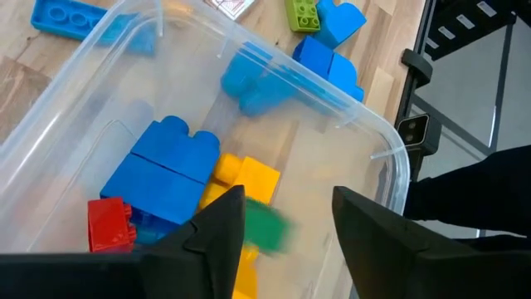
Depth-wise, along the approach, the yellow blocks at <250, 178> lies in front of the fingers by 12.9 centimetres.
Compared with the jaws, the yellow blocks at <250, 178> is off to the left.
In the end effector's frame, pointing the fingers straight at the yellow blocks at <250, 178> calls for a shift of 2.6 centimetres to the left and 5.2 centimetres down.
